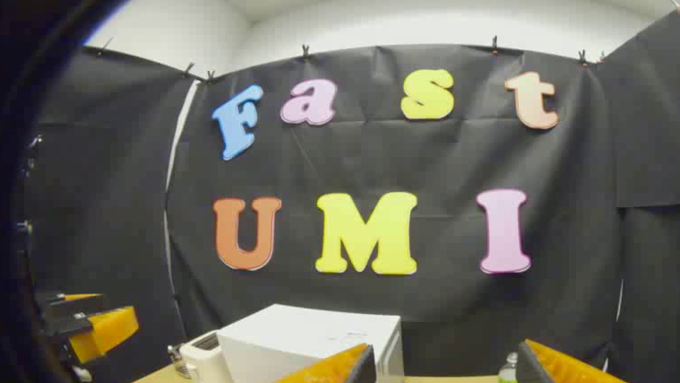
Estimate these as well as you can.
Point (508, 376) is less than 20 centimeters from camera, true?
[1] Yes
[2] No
2
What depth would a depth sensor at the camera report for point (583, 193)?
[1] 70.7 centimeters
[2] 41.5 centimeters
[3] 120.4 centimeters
1
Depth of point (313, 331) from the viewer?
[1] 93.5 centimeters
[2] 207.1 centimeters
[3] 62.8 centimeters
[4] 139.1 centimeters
3
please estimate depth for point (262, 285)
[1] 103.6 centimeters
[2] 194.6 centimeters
1
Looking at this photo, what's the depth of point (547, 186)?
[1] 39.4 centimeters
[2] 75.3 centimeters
2
